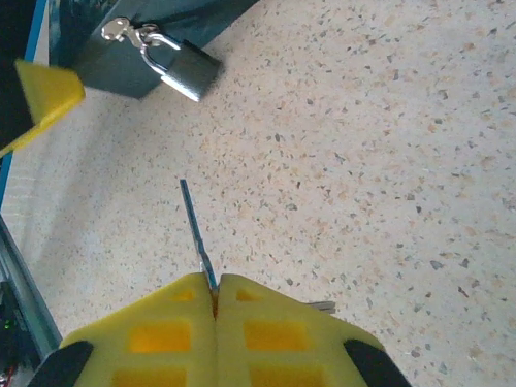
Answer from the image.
The real-world width of the padlock is close to 2.9cm.
Based on the photo, the length of the padlock is estimated at 5.0cm.
Looking through the camera, the padlock is about 25.4cm away.
